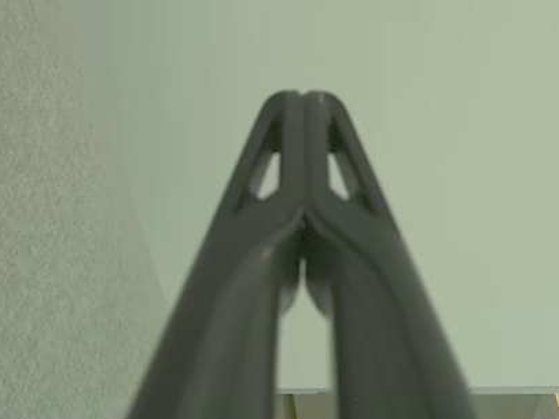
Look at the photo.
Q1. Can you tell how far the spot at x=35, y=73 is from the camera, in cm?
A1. 32.3 cm

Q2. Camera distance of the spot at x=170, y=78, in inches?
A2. 29.8 in

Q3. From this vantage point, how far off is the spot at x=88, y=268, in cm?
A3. 40.5 cm

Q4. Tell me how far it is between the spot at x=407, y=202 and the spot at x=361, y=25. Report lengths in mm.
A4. 274 mm

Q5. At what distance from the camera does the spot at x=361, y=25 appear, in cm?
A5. 68.7 cm

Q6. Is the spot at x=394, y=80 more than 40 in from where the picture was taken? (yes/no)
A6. No

